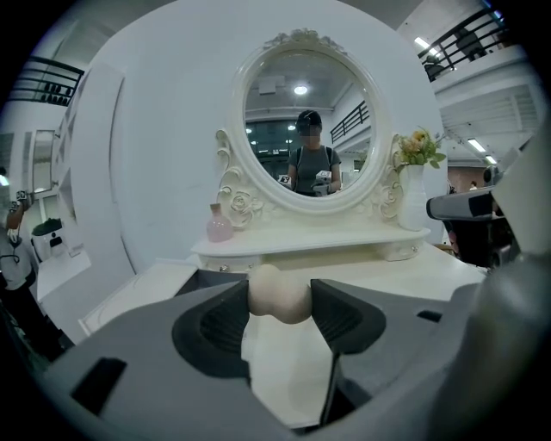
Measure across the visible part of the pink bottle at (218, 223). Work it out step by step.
Physical size ~ 6.3 cm
Opposite edges: (207, 223), (230, 223)
Size in the image = 230 - 207 = 23 px
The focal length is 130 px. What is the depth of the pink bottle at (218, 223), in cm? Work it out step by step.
Distance = focal length * physical size / size in the image = 130 * 6.3 / 23 = 35.6 cm
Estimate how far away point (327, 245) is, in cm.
29.8
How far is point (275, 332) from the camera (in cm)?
17.6
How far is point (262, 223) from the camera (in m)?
0.407
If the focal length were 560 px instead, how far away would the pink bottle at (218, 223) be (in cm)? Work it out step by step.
Distance = focal length * physical size / size in the image = 560 * 6.3 / 23 = 153.4 cm
